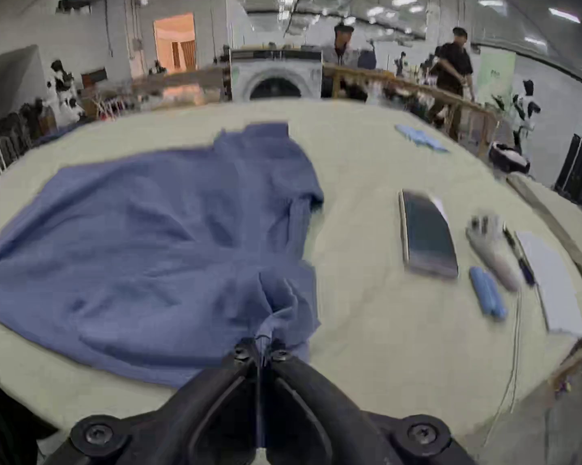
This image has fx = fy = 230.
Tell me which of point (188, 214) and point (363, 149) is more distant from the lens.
Point (363, 149)

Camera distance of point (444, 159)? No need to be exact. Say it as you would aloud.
Twenty-one inches

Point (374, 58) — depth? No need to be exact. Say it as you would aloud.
Sixty-two inches

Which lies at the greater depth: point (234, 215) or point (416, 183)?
Point (416, 183)

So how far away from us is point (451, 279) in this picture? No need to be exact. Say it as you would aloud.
Nine inches

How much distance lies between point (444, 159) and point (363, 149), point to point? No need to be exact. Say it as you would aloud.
Eleven inches

